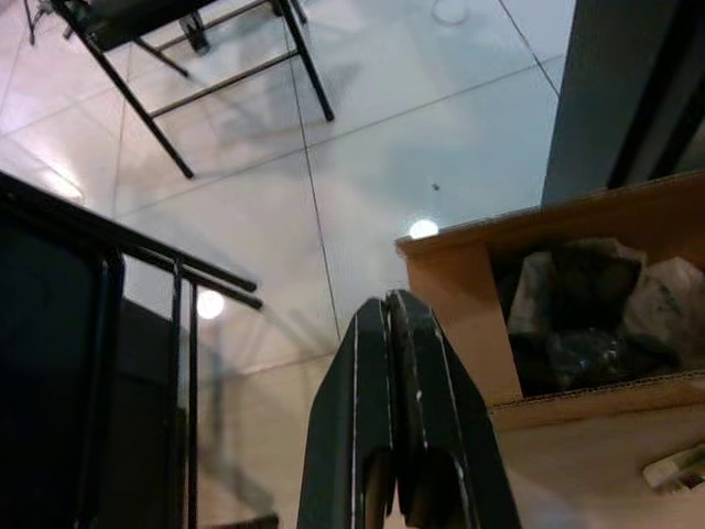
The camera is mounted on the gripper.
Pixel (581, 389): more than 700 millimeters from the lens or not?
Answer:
nope
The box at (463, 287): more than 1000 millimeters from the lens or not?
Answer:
nope
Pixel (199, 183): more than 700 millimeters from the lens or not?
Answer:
yep
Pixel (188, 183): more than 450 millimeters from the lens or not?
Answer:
yep
